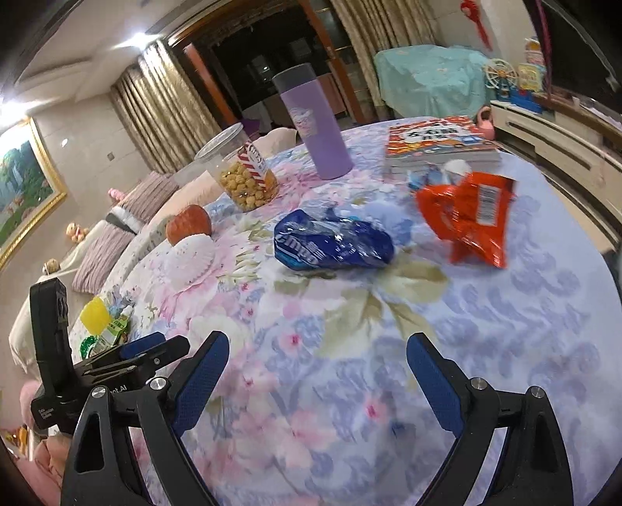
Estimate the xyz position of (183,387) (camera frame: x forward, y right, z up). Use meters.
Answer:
(0.068, -0.047, -0.042)

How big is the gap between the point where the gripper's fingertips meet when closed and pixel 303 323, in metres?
0.062

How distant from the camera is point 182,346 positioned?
0.186 meters

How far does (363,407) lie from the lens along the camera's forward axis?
0.126 meters

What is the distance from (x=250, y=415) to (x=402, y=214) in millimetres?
238

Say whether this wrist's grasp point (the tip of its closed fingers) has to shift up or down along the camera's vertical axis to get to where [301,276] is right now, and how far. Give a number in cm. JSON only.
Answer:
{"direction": "up", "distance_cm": 2.8}

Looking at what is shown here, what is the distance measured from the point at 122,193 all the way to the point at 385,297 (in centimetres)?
272.7

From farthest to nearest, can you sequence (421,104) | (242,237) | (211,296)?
(421,104), (242,237), (211,296)

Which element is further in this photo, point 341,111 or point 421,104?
point 341,111

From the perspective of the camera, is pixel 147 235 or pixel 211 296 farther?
pixel 147 235

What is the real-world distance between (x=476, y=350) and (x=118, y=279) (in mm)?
1561

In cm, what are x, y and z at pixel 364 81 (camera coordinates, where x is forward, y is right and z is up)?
(195.0, 51.4, 198.0)

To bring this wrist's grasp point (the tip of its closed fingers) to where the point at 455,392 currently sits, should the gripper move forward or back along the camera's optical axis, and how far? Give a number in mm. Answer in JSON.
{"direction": "back", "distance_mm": 66}

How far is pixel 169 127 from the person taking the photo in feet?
6.516

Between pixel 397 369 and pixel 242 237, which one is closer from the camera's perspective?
pixel 397 369

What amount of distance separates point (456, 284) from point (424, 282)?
26 millimetres

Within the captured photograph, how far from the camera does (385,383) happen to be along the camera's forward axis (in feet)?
0.431

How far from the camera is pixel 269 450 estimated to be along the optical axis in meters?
0.124

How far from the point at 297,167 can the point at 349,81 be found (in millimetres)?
2331

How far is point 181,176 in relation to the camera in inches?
87.32

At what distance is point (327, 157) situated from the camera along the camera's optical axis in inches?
13.90

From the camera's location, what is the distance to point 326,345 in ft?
0.551

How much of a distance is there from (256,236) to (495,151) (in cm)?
35.6

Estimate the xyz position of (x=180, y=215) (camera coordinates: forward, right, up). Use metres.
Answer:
(0.373, -0.244, 0.094)

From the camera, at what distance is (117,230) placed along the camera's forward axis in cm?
149.2

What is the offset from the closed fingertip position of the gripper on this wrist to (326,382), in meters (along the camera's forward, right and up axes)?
(0.018, 0.006, -0.040)

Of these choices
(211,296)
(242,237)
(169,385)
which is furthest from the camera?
(242,237)
